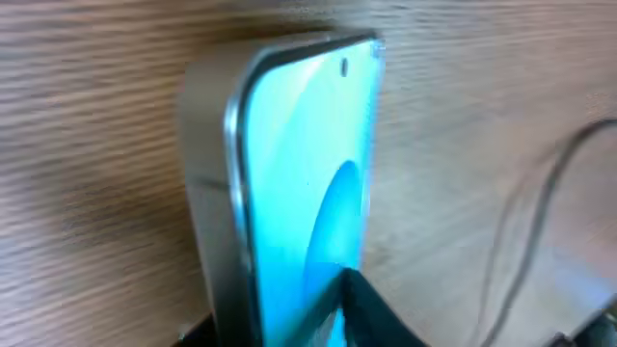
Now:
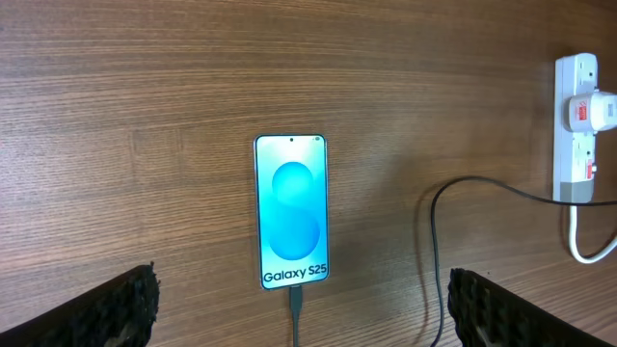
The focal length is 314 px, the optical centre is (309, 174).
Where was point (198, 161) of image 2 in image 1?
out of view
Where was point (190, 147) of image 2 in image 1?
out of view
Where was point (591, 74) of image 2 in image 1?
out of view
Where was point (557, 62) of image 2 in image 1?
out of view
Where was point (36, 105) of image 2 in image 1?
out of view
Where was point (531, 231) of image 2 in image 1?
out of view
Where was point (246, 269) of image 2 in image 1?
out of view
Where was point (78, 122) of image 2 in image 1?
out of view
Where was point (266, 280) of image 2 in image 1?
out of view
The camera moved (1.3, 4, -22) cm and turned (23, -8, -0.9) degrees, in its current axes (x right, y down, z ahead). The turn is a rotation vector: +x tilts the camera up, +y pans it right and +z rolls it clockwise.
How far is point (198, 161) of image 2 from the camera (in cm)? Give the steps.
Same point in image 1: out of view, so can't triangulate
Depth ≈ 27.4 cm
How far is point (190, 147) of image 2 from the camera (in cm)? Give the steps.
Same point in image 1: out of view, so can't triangulate
Depth ≈ 27.1 cm
